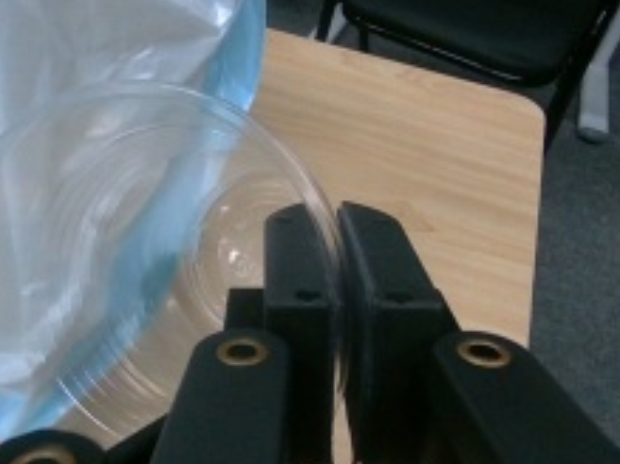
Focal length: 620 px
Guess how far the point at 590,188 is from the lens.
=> 140.1 cm
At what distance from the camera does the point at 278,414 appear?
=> 6.2 cm
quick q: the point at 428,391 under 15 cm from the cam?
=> Yes
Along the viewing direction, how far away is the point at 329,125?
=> 44.1 cm
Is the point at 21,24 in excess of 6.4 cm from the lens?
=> Yes
